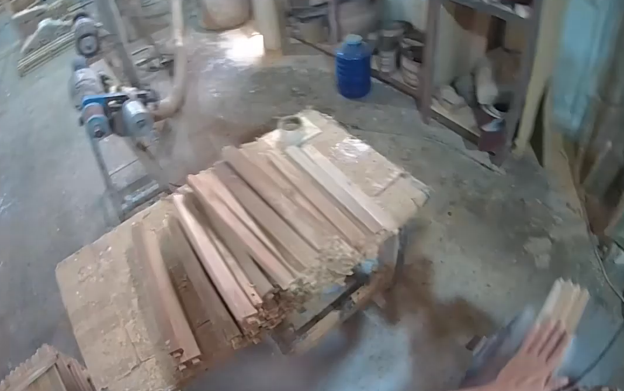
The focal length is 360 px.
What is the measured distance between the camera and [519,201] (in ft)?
5.79

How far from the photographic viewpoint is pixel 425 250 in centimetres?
170.2

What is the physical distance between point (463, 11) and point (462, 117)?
0.66 metres

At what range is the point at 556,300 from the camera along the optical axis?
55.0 centimetres

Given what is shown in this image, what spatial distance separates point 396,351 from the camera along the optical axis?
1.40 meters

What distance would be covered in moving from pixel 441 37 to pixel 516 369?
1.97m

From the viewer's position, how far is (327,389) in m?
1.32

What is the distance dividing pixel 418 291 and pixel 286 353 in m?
0.70

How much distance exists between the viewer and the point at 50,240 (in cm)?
185.6

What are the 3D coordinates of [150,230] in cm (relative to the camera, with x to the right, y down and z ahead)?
(-48.5, 11.6, 100.5)

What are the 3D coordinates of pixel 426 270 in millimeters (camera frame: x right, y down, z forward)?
(546, 367, 1643)

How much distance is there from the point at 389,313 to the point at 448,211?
63.8 cm

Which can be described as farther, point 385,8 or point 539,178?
point 385,8

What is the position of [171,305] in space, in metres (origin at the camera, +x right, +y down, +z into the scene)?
(-0.351, 0.284, 0.836)

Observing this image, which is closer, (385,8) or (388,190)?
(388,190)

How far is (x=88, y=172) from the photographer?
2.30 metres

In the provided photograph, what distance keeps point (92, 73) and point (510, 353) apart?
1.94m

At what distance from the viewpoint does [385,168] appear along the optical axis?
109.8 centimetres

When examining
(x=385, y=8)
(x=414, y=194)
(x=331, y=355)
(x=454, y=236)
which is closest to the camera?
(x=414, y=194)

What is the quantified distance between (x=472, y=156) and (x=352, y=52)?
103.5 centimetres

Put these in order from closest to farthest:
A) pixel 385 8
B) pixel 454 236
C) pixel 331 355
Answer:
1. pixel 331 355
2. pixel 454 236
3. pixel 385 8

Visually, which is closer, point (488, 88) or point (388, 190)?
point (388, 190)

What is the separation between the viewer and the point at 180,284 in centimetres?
89.3
